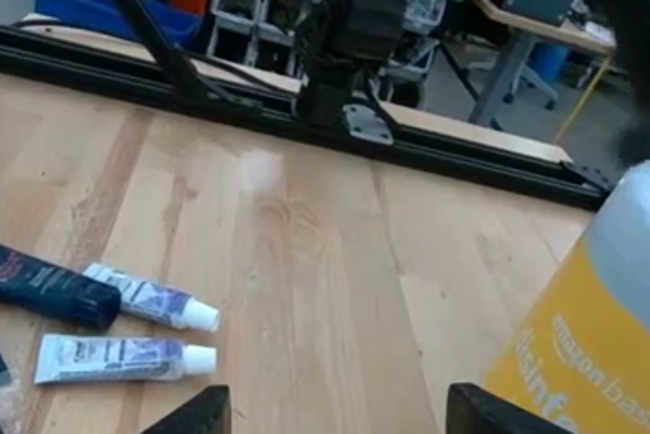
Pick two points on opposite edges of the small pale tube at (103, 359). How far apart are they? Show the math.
Actual size ≈ 10.0 cm
Endpoints: (39, 359), (215, 359)
Size in pixels = 215 − 39 = 176 px
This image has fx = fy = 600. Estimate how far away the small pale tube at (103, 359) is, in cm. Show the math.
Distance from the camera = focal length × actual size ÷ size in pixels = 600 × 10.0 ÷ 176 = 34.1 cm
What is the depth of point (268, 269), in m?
0.464
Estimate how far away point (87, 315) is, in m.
0.359
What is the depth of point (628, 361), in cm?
18.4
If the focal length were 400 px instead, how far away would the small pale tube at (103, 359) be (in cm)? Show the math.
Distance from the camera = focal length × actual size ÷ size in pixels = 400 × 10.0 ÷ 176 = 22.7 cm
